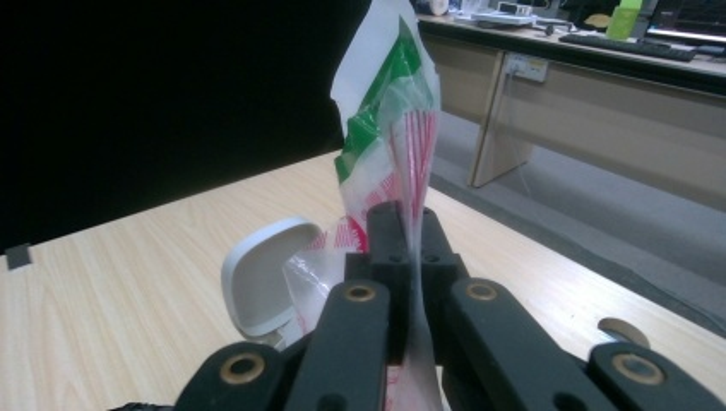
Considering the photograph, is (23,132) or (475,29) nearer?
(23,132)

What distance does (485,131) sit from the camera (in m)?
1.786

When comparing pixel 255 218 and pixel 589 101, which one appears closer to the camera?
pixel 255 218

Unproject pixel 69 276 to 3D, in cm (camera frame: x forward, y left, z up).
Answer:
(42.8, 33.9, -8.2)

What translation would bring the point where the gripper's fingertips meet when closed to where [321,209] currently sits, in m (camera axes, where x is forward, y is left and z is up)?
(0.456, 0.071, 0.000)

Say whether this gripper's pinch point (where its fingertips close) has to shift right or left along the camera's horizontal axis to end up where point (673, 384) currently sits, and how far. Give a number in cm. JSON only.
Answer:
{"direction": "right", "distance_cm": 3.4}

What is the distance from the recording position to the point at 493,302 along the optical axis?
2.61 inches

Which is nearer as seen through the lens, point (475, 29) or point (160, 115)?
point (160, 115)

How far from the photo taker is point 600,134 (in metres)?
1.527

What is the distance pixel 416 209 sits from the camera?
91 millimetres

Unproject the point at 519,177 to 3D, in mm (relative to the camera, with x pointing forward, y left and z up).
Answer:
(2174, -921, 166)

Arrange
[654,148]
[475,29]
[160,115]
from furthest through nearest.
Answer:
[475,29] > [654,148] > [160,115]

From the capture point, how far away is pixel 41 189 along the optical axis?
540 mm

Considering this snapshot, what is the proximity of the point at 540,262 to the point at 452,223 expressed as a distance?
13.1cm

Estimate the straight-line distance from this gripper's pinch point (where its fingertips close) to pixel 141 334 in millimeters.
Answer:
364

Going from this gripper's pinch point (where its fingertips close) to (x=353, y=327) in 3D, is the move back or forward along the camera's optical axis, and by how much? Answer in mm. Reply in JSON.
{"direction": "back", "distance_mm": 52}

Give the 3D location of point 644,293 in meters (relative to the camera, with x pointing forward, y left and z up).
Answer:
(1.450, -1.109, -0.346)

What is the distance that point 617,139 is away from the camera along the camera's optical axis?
1488mm

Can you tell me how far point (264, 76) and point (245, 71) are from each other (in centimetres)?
3.7

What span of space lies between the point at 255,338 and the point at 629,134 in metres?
1.687

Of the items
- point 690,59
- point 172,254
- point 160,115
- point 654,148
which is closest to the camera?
point 172,254

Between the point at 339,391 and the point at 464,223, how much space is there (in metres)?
0.540

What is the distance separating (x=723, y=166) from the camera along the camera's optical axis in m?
1.282

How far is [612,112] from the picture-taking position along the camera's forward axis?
4.803ft

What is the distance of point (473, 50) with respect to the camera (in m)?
1.697

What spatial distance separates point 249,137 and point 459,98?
139.2cm

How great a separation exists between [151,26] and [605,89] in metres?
1.569
